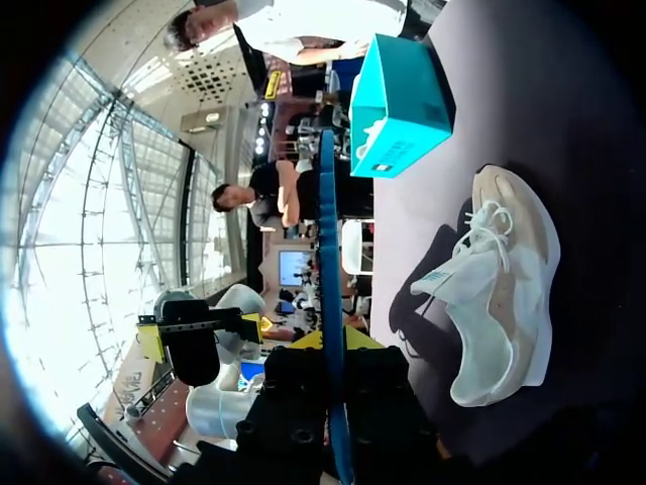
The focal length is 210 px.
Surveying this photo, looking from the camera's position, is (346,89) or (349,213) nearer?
(349,213)

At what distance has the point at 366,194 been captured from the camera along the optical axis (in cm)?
139.3

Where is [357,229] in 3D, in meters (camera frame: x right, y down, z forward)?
(0.169, -0.151, 1.719)

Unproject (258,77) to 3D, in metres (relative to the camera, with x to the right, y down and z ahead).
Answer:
(-2.178, -4.771, 4.195)

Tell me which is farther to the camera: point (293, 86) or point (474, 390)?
point (293, 86)

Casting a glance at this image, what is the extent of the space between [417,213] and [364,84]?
45.1cm

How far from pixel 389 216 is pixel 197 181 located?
22.006 feet

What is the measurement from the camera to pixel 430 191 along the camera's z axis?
1.458 feet

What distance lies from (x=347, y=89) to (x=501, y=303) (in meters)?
3.45

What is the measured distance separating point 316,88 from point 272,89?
120.4cm

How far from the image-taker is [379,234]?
845mm

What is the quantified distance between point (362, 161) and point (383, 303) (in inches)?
20.65

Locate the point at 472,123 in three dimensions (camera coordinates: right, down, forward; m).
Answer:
(0.235, -0.215, 0.264)

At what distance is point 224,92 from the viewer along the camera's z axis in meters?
4.18

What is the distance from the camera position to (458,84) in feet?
0.87

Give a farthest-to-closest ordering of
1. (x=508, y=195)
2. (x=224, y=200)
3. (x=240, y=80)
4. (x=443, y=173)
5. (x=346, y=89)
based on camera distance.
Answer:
(x=240, y=80) > (x=346, y=89) > (x=224, y=200) > (x=443, y=173) > (x=508, y=195)

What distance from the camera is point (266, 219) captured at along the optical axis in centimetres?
137.7

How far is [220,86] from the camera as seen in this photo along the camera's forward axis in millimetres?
3948

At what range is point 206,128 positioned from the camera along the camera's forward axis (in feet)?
15.53

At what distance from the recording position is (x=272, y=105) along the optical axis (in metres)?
4.80

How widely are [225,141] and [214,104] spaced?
131.0 centimetres

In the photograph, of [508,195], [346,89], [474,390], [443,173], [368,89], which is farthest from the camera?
[346,89]

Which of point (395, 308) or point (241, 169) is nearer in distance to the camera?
point (395, 308)
